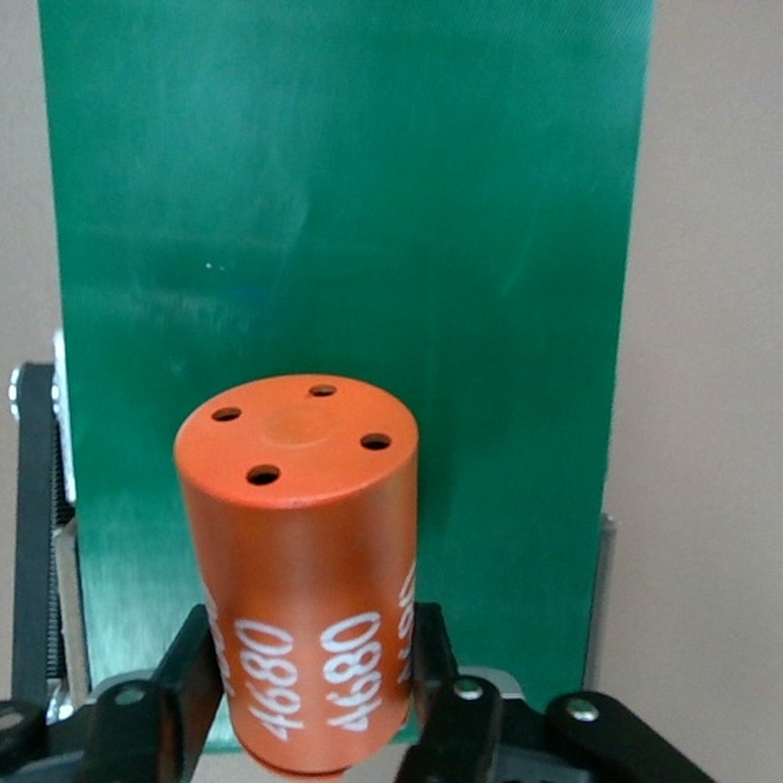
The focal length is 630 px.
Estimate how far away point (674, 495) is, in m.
0.266
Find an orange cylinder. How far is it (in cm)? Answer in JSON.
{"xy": [305, 571], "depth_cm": 10.5}
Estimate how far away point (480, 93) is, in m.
0.156
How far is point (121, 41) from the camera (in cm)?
14.7
